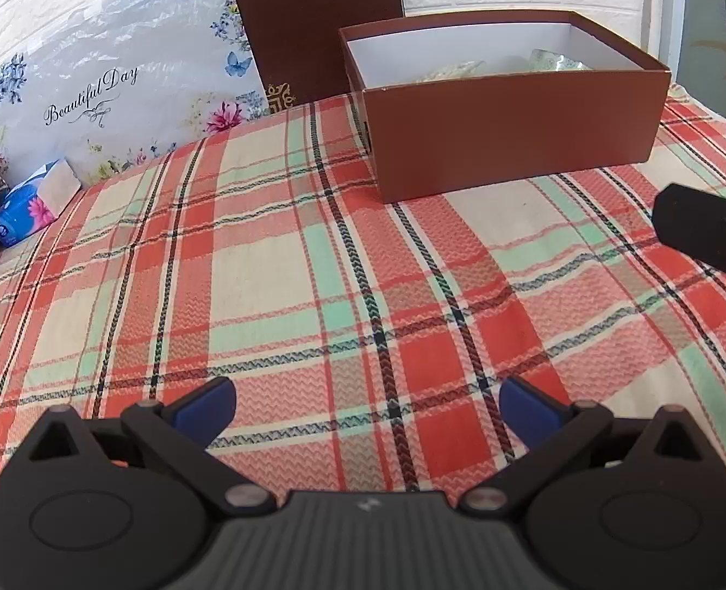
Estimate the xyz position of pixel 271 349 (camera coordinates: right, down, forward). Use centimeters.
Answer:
(-5.7, 3.4, 24.8)

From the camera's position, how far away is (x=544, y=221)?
11.04 inches

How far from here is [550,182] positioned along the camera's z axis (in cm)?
31.5

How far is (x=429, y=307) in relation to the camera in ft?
0.822

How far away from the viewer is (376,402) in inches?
8.38

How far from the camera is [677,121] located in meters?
0.355

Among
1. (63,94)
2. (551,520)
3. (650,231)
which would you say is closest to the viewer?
(551,520)

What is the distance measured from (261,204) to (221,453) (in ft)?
0.760

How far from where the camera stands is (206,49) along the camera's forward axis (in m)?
0.420

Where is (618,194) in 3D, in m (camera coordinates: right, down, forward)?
(0.221, -0.086, 0.293)

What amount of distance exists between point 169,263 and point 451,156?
9.85 inches

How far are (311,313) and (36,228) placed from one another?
1.551 feet

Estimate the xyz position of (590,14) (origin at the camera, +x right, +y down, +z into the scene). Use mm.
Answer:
(380, -462, 472)

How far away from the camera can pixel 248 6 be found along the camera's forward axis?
1.294ft

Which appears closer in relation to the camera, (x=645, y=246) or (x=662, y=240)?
(x=662, y=240)

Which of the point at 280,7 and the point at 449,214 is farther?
the point at 280,7

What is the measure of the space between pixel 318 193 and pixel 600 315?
25.0 cm

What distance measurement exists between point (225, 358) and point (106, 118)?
437mm

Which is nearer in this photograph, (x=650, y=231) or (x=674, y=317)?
(x=674, y=317)

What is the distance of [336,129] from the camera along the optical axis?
0.420 metres

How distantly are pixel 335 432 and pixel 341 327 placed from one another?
0.231 ft

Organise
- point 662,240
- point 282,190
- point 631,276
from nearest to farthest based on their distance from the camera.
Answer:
point 662,240 < point 631,276 < point 282,190

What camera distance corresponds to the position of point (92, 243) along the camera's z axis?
1.222 ft
